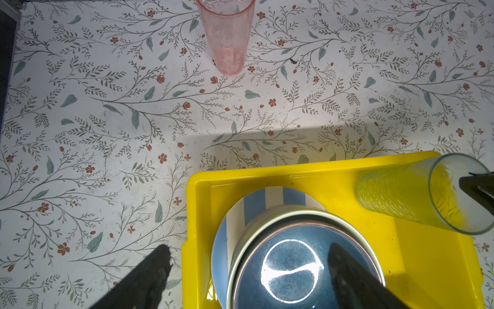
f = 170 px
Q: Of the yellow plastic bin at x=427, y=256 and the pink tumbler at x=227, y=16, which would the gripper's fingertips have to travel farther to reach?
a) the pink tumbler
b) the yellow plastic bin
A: b) the yellow plastic bin
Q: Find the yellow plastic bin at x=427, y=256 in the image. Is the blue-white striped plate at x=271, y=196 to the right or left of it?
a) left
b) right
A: a) left
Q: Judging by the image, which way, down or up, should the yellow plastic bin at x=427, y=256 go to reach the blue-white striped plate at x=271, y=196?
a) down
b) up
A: b) up
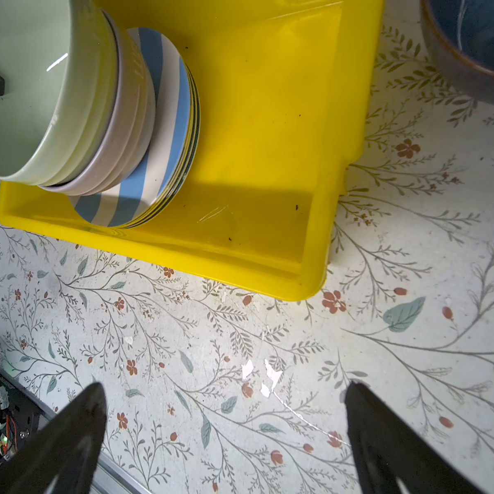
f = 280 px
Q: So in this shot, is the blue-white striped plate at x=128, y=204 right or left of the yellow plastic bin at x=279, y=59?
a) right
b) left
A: b) left
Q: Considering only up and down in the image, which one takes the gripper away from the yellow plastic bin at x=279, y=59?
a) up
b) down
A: b) down
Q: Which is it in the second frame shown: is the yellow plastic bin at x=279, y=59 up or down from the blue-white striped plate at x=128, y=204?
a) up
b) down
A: a) up
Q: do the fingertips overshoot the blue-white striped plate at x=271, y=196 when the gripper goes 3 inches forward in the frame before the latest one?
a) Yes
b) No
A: b) No
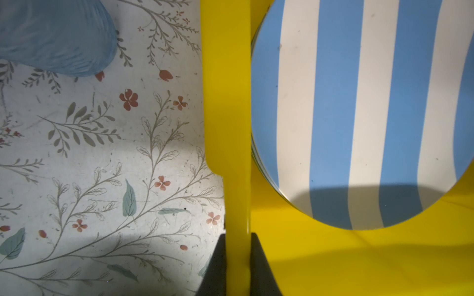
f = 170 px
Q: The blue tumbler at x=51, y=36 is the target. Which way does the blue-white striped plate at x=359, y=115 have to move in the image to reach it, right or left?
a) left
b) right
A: a) left
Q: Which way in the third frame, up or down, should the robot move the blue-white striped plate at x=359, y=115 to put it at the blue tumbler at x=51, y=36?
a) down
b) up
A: b) up
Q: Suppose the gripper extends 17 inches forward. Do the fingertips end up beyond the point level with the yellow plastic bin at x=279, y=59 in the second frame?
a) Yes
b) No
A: a) Yes
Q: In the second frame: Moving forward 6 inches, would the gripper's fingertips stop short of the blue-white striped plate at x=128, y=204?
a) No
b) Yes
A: b) Yes
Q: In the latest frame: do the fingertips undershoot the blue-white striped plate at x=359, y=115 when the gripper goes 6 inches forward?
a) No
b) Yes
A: a) No
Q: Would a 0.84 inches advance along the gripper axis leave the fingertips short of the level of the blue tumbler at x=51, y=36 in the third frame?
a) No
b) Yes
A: b) Yes
